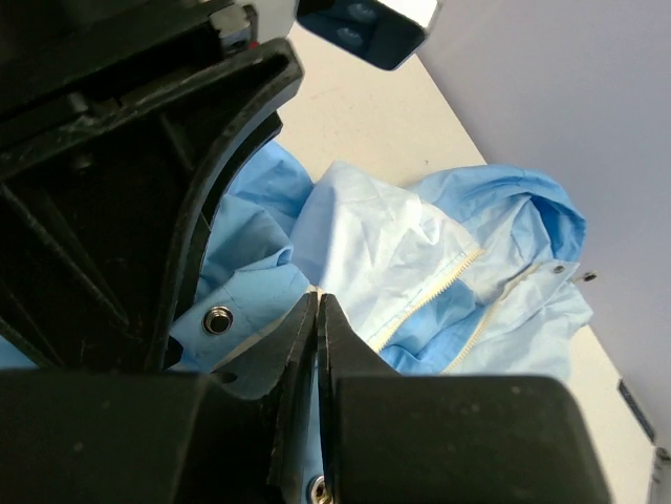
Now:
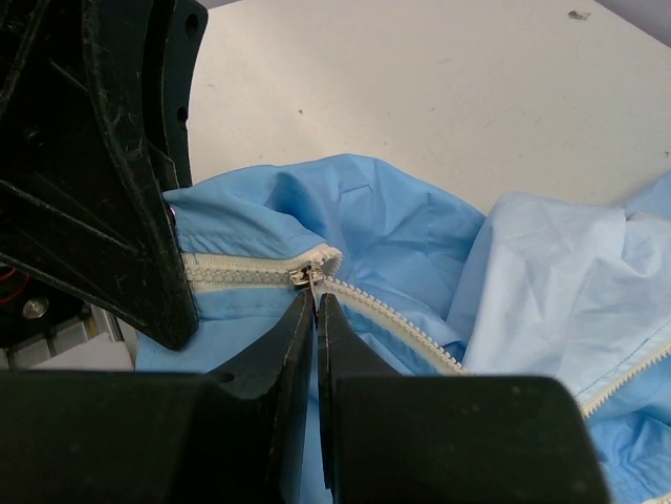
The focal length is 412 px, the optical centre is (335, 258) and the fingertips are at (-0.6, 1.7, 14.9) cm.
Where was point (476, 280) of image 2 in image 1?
[313, 231]
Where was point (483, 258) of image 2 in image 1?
[324, 213]
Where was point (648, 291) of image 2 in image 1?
[431, 255]
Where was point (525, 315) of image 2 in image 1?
[361, 263]
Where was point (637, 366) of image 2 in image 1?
[414, 308]
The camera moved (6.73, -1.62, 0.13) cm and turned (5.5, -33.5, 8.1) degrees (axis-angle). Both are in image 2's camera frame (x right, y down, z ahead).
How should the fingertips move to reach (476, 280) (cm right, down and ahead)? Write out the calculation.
In image 1: (313, 231)
Lens distortion: small
Without the rotation = (313, 231) rotated by (-5.5, 33.5, -8.1) degrees = (575, 255)
Parallax in x = 575 - 476 = 99 px
Pixels from centre = 575 - 335 = 240 px
Depth = (focal length × move right - pixels from centre × move ahead) / parallax = (412 × 6.73 - 240 × 0.13) / 99 = (2772.76 - 31.2) / 99 = 2741.56 / 99 = 27.7 cm
Right of the camera = (x - centre x) × depth / focal length = (476 - 335) × 27.7 / 412 = 9.5 cm
Down from the camera = (y - centre y) × depth / focal length = (280 - 258) × 27.7 / 412 = 1.5 cm
From the fingertips = (right, down, depth) - fingertips = (9.5, 1.5, 27.7) - (-0.6, 1.7, 14.9) = (10.1, -0.2, 12.8) cm
Between the fingers? no
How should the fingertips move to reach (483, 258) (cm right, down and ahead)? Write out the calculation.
In image 1: (324, 213)
Lens distortion: small
Without the rotation = (324, 213) rotated by (-5.5, 33.5, -8.1) degrees = (586, 232)
Parallax in x = 586 - 483 = 103 px
Pixels from centre = 586 - 335 = 251 px
Depth = (focal length × move right - pixels from centre × move ahead) / parallax = (412 × 6.73 - 251 × 0.13) / 103 = (2772.76 - 32.63) / 103 = 2740.13 / 103 = 26.6 cm
Right of the camera = (x - centre x) × depth / focal length = (483 - 335) × 26.6 / 412 = 9.6 cm
Down from the camera = (y - centre y) × depth / focal length = (258 - 258) × 26.6 / 412 = 0.0 cm
From the fingertips = (right, down, depth) - fingertips = (9.6, 0.0, 26.6) - (-0.6, 1.7, 14.9) = (10.2, -1.7, 11.7) cm
Between the fingers? no
